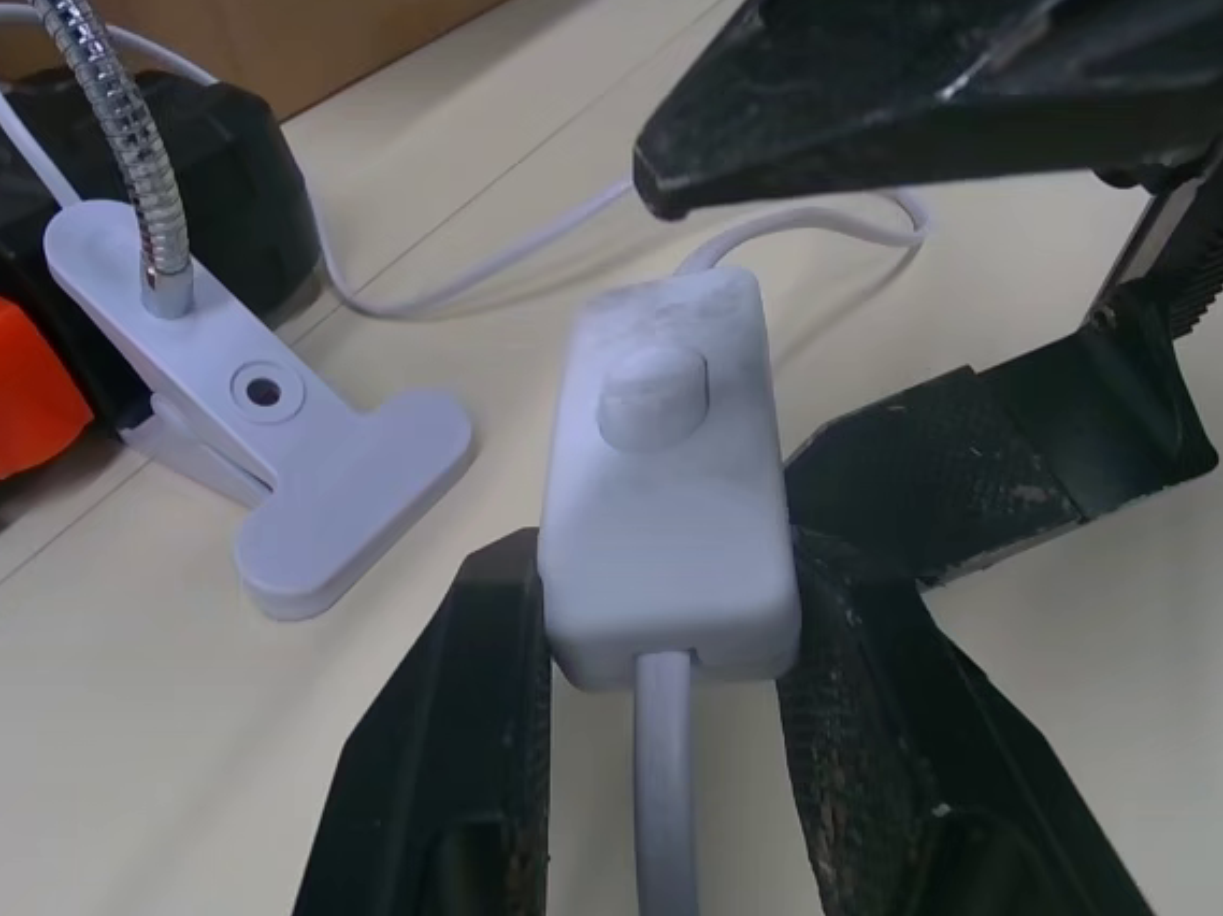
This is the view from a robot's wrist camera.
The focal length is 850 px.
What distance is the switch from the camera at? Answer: 8.9cm
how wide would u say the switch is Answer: 2.6cm
